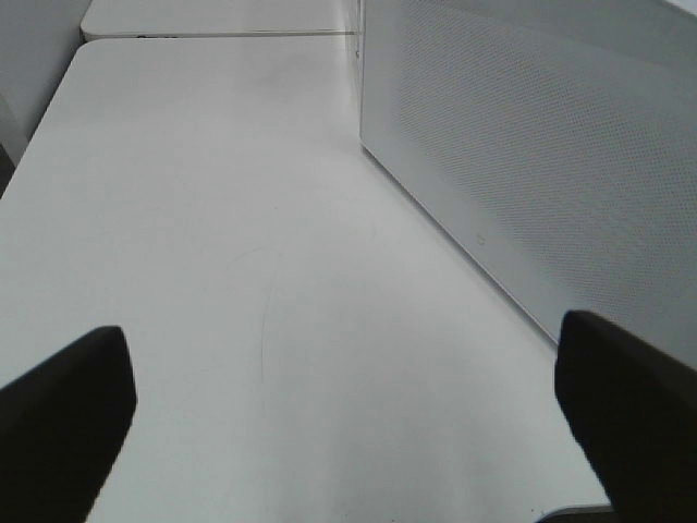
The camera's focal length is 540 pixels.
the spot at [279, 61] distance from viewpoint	0.68 metres
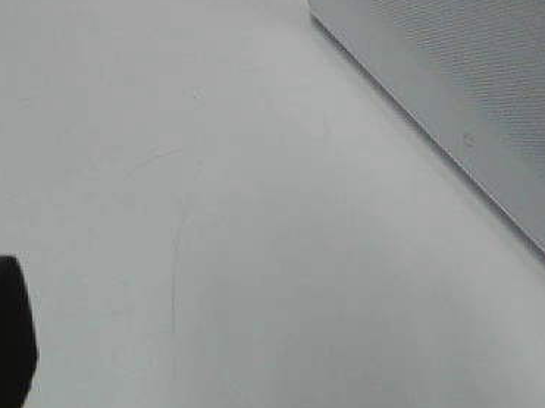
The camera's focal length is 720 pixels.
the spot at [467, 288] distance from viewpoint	0.41 metres
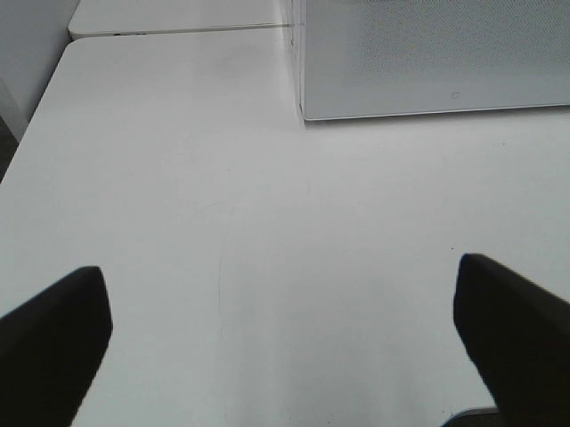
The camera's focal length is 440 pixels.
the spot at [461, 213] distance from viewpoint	0.46 metres
